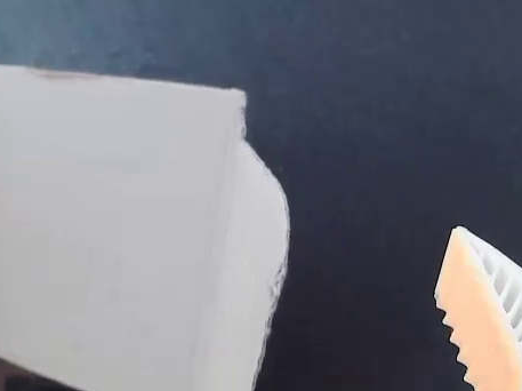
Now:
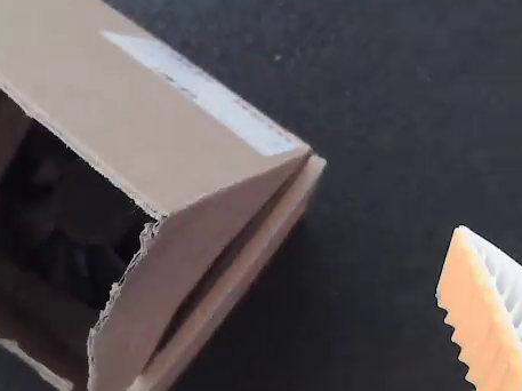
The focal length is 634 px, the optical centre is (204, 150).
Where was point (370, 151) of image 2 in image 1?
[302, 348]
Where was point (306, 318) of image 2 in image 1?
out of view
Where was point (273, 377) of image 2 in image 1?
out of view
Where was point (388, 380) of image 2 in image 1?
out of view
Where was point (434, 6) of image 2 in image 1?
[330, 159]
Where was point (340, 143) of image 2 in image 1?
[271, 350]
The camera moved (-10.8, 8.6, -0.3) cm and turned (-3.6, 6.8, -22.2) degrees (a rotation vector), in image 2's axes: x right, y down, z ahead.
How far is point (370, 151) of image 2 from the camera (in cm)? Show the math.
Match in image 1: (302, 348)
Lens distortion: too large to triangulate
Depth by eye ≈ 31.3 cm
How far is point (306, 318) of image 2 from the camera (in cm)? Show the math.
Match in image 1: out of view, so can't triangulate
Depth by eye ≈ 29.1 cm
